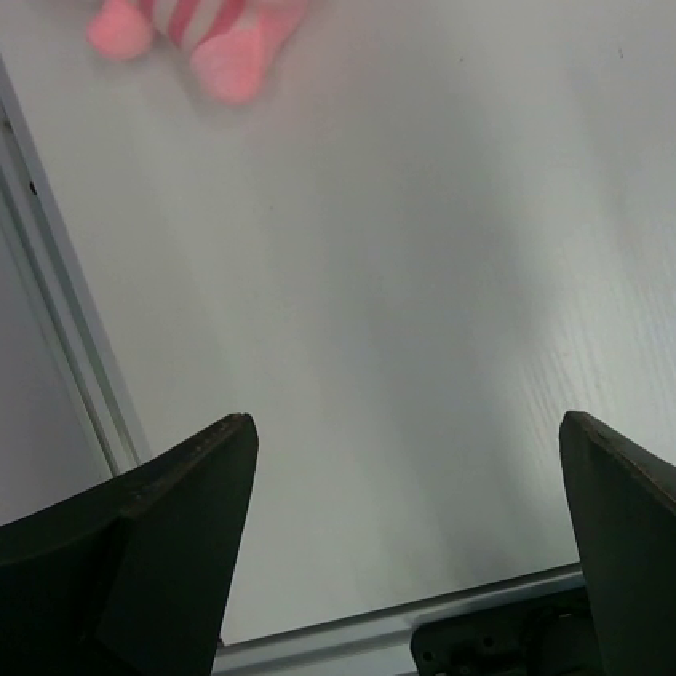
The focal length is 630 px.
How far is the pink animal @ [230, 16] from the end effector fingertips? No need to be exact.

0.26 metres

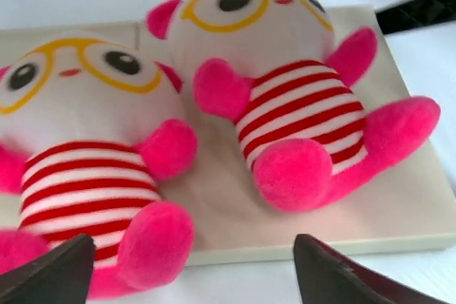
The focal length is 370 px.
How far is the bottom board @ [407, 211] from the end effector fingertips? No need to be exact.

0.18 metres

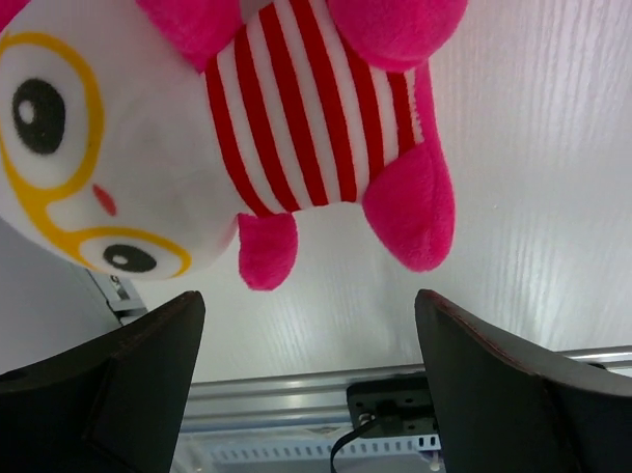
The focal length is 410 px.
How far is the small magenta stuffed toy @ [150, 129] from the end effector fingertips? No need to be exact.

0.08 metres

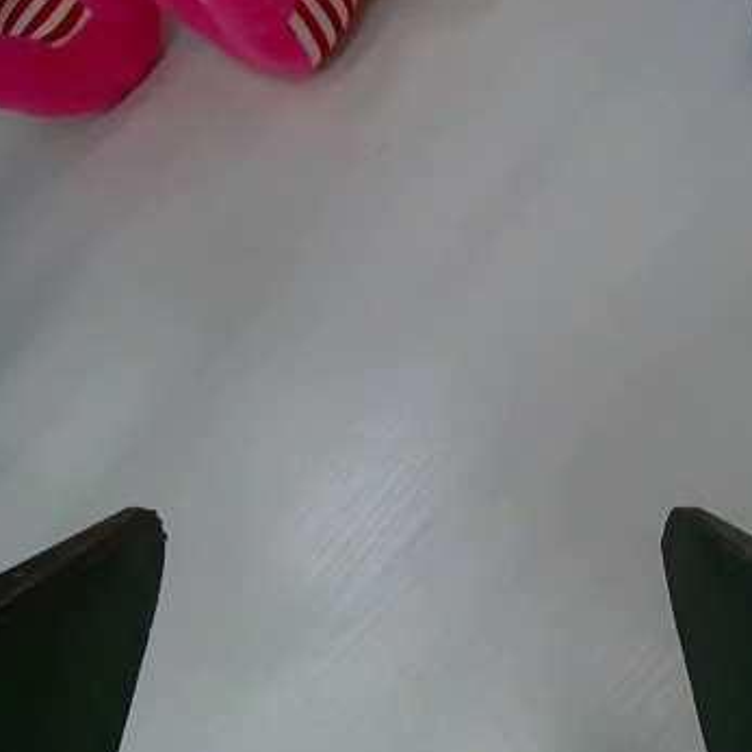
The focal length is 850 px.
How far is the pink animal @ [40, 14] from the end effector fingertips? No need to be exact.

0.42 metres

